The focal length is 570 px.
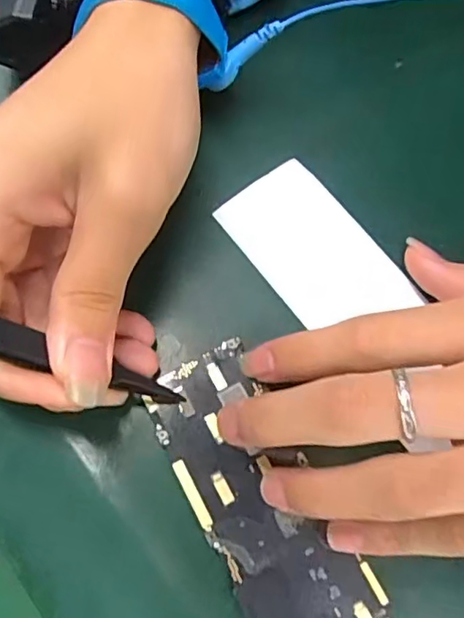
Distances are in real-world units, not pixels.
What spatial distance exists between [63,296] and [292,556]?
0.389 ft

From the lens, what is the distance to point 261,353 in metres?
0.214

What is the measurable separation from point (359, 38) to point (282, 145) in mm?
67

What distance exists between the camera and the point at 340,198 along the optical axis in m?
0.246

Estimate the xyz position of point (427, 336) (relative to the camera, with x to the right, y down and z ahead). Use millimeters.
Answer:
(60, 8, 180)

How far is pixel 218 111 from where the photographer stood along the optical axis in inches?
9.85

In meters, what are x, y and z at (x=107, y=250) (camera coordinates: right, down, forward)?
(-0.038, -0.018, 0.170)

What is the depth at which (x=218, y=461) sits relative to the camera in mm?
209

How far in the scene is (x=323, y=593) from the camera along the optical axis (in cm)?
20.0

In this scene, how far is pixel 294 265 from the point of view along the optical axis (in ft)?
0.868

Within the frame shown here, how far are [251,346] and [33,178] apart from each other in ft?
0.349

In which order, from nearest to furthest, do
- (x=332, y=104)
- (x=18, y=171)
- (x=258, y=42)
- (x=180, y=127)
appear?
(x=18, y=171), (x=180, y=127), (x=258, y=42), (x=332, y=104)

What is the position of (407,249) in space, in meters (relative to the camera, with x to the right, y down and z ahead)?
(0.069, -0.024, 0.230)

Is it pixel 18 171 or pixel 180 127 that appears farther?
pixel 180 127

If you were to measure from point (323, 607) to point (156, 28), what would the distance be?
0.204 m

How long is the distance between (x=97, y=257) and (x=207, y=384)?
7.1 cm

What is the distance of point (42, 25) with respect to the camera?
8.76 inches

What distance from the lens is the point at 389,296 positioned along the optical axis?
0.242 meters

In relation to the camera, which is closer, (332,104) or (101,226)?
(101,226)

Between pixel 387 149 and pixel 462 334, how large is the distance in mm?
120

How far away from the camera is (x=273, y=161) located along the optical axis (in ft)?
0.812

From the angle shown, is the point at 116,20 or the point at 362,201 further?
the point at 362,201

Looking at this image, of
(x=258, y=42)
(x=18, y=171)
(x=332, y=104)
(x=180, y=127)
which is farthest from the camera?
(x=332, y=104)
